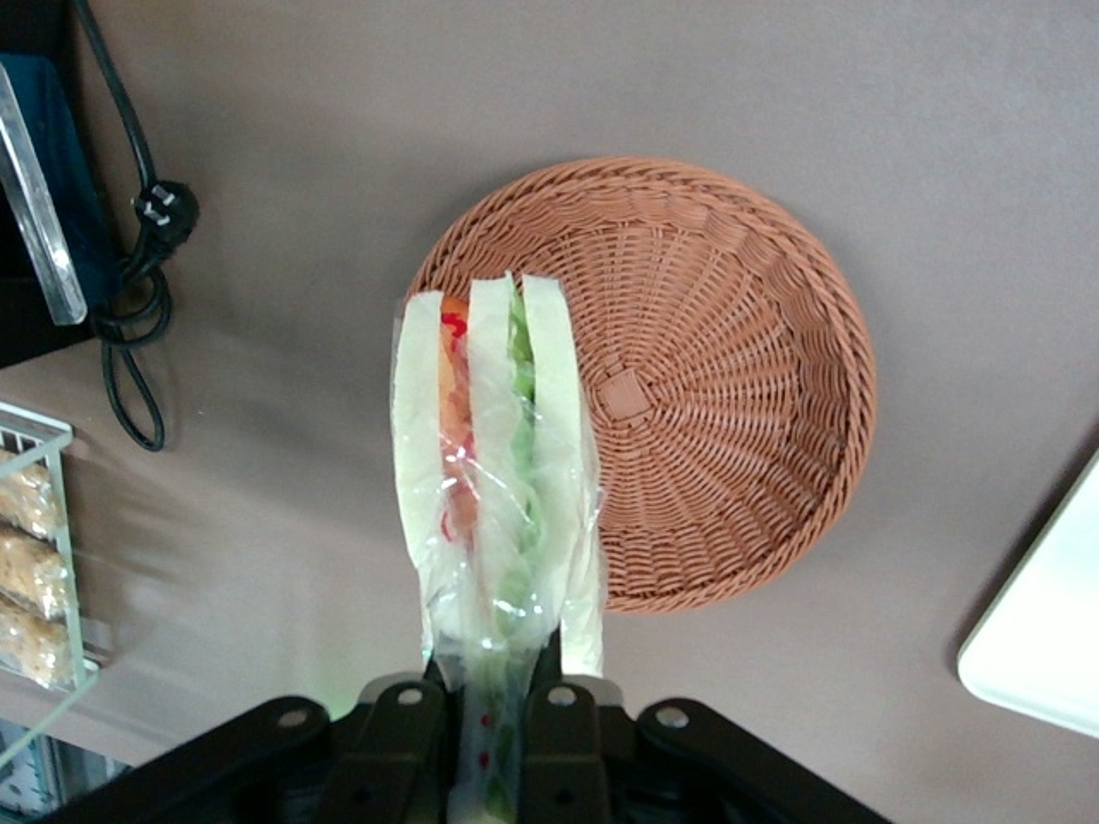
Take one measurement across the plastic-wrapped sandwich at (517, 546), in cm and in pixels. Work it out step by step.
Actual size ≈ 4.4 cm
Opposite edges: (413, 563), (597, 534)
Size in pixels = √((597 − 413)² + (563 − 534)²) = 186 px
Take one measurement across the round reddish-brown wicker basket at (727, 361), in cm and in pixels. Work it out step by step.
Actual size ≈ 27.5 cm
Opposite edges: (555, 167), (796, 556)
Size in pixels = √((796 − 555)² + (556 − 167)²) = 458 px
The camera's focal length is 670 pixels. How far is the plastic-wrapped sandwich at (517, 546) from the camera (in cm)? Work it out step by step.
Distance = focal length × actual size ÷ size in pixels = 670 × 4.4 ÷ 186 = 15.8 cm
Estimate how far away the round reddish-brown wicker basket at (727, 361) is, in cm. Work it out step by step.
Distance = focal length × actual size ÷ size in pixels = 670 × 27.5 ÷ 458 = 40.2 cm
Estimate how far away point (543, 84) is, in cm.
39.1
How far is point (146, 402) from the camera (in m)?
0.546
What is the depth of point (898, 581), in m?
0.470
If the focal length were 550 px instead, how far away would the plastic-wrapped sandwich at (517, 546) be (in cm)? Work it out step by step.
Distance = focal length × actual size ÷ size in pixels = 550 × 4.4 ÷ 186 = 13.0 cm
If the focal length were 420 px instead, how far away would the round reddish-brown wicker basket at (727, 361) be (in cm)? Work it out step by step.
Distance = focal length × actual size ÷ size in pixels = 420 × 27.5 ÷ 458 = 25.2 cm
